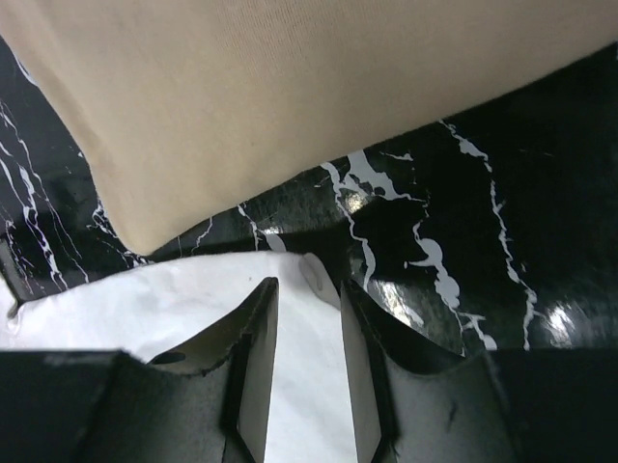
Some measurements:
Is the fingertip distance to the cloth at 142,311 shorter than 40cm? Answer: yes
